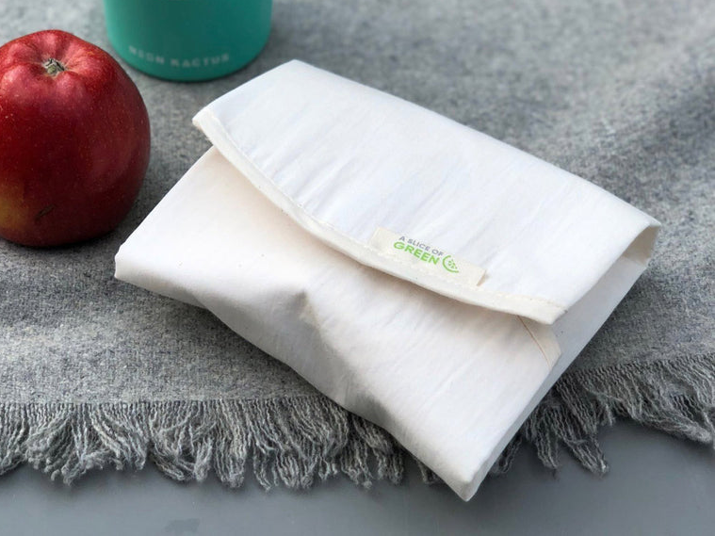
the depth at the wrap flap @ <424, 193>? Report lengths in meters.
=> approx. 0.562 m
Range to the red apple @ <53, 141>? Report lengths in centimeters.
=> approx. 56.0 cm
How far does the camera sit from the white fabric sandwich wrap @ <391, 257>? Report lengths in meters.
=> approx. 0.541 m
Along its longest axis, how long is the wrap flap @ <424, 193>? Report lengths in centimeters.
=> approx. 16.9 cm
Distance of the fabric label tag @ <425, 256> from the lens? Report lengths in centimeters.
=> approx. 54.1 cm
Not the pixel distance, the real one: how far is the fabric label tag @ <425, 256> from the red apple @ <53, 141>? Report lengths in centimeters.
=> approx. 14.1 cm
